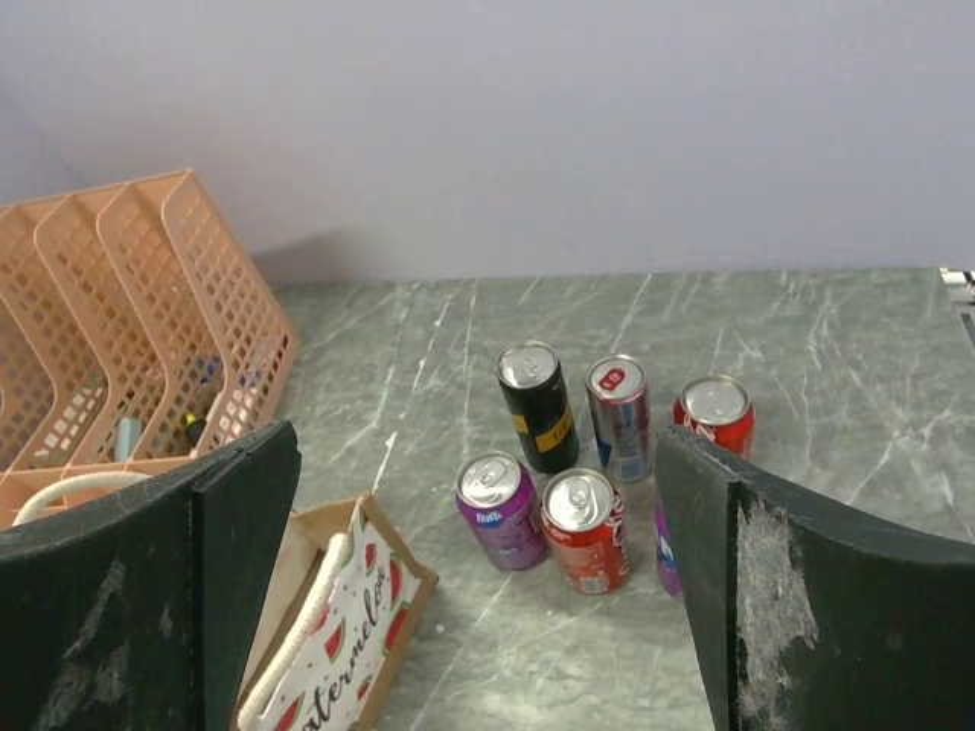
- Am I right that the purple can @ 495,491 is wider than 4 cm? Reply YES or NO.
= YES
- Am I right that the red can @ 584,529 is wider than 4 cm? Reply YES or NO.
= YES
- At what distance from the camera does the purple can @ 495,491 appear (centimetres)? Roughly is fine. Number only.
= 48
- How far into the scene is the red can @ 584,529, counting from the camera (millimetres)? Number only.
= 439
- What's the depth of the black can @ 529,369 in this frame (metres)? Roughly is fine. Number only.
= 0.52
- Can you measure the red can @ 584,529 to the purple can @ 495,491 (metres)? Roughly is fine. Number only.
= 0.08
